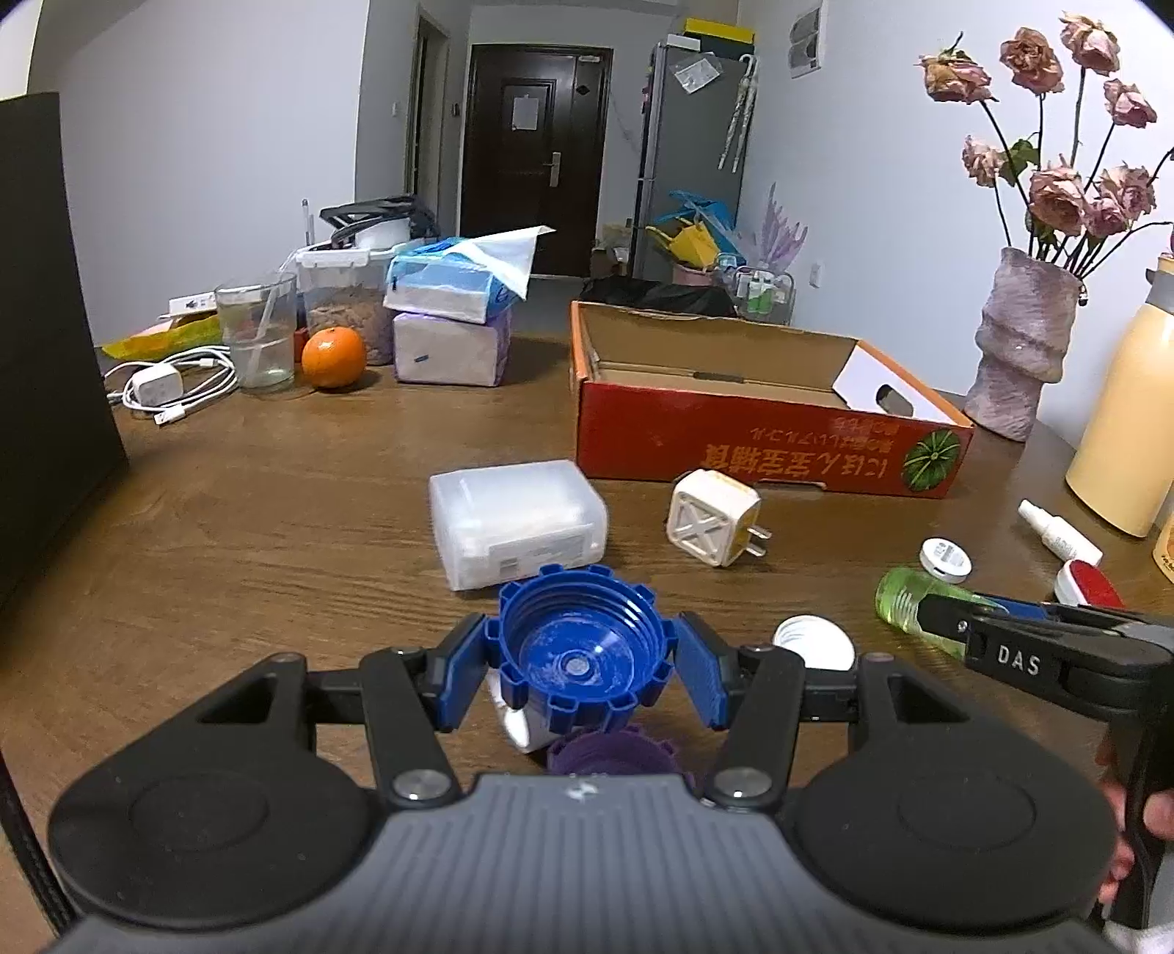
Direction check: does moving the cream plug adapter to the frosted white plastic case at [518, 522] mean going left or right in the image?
left
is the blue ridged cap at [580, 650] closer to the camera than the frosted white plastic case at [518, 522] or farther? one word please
closer
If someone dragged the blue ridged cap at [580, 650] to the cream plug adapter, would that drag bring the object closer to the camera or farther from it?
farther
